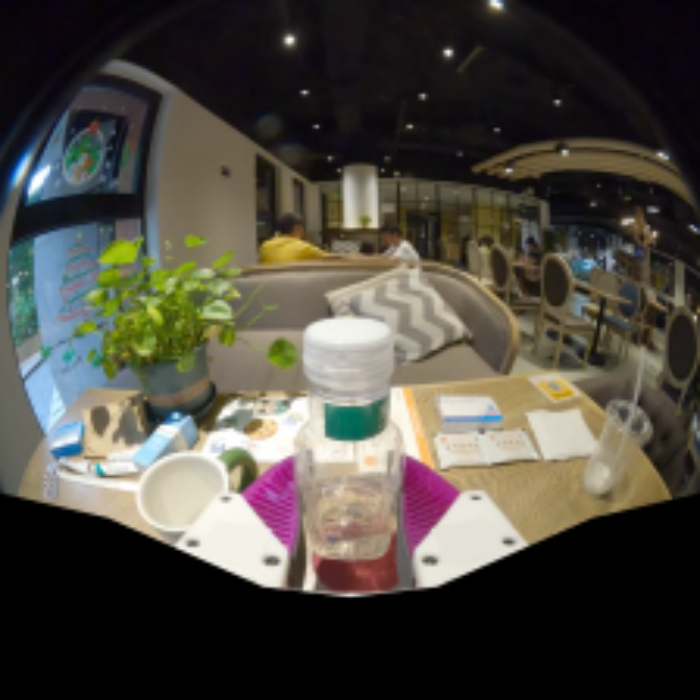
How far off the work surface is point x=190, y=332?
13.5 cm.
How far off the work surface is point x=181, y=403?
4.3 cm.
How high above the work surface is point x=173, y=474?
8.3 cm.
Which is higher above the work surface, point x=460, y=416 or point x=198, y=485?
Point x=198, y=485.
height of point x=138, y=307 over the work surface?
19.4 cm.
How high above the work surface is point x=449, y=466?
0.0 cm.
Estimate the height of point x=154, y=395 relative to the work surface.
6.4 cm.
